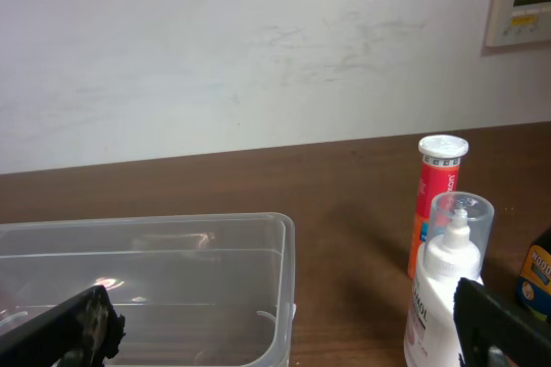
- Project the fingertip-to-printed label at pixel 541,283 vector onto the approach axis: how long is it?
- 12.2 cm along the approach axis.
- Would moving the gripper 10 cm in its pointing direction leave it still before the white bottle? Yes or no?
- no
- Give the horizontal offset in the image from the fingertips to the white bottle.
- From here, 10.1 cm to the right.
- How far must the arm move sideways so the gripper is aligned with the printed label at pixel 541,283?
- 20.3 cm to the right, roughly.
